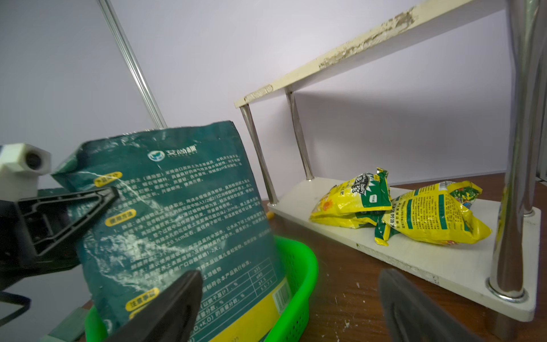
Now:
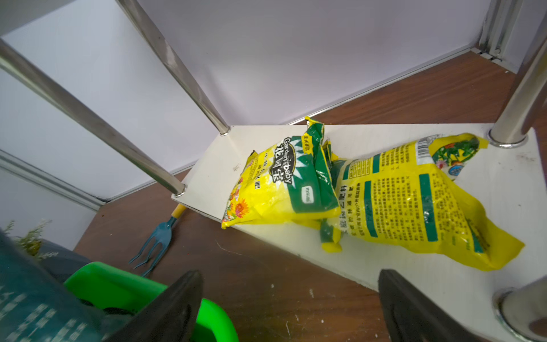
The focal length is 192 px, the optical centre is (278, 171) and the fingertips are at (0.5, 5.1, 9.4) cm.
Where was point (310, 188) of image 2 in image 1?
[375, 195]
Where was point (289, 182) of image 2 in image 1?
[362, 193]
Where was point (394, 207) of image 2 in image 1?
[423, 209]
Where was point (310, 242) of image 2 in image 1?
[366, 238]
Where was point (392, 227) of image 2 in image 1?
[421, 220]
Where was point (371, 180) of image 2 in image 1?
[412, 198]
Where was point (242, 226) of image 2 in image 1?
[319, 225]
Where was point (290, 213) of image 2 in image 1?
[360, 207]
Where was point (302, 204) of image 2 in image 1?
[369, 203]
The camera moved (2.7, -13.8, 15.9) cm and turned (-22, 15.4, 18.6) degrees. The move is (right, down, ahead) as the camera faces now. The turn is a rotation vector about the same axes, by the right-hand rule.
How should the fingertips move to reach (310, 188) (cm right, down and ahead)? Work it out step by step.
Match in image 1: (375, 195)
Lens distortion: small
Corrected for the turn = (375, 195) rotated by (22, -15.4, -18.6) degrees = (311, 99)
Shift in y = 99 - 188 = -89 px
Pixels from centre = 99 - 171 = -72 px
Depth = (focal length * move down - pixels from centre * move ahead) / shift = (192 * (-13.8) - (-72) * 15.9) / (-89) = (-2649.6 - (-1144.8)) / (-89) = -1504.8 / (-89) = 16.9 cm
Right of the camera = (x - centre x) * depth / focal length = (310 - 278) * 16.9 / 192 = 2.8 cm
Down from the camera = (y - centre y) * depth / focal length = (188 - 171) * 16.9 / 192 = 1.5 cm
Offset = (right, down, depth) - fingertips = (2.8, 1.5, 16.9) - (0.5, 5.1, 9.4) = (2.3, -3.6, 7.5) cm
Is that point where the fingertips would close? no
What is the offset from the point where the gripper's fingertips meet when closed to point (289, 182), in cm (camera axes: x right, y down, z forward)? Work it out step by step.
Match in image 1: (362, 193)
Lens distortion: small
Corrected for the turn = (362, 193) rotated by (22, -15.4, -18.6) degrees = (299, 100)
Shift in y = 100 - 182 = -82 px
Pixels from centre = 100 - 171 = -71 px
Depth = (focal length * move down - pixels from centre * move ahead) / shift = (192 * (-13.8) - (-71) * 15.9) / (-82) = (-2649.6 - (-1128.9)) / (-82) = -1520.7 / (-82) = 18.5 cm
Right of the camera = (x - centre x) * depth / focal length = (289 - 278) * 18.5 / 192 = 1.1 cm
Down from the camera = (y - centre y) * depth / focal length = (182 - 171) * 18.5 / 192 = 1.1 cm
Offset = (right, down, depth) - fingertips = (1.1, 1.1, 18.5) - (0.5, 5.1, 9.4) = (0.6, -4.0, 9.1) cm
Is that point where the fingertips would close? no
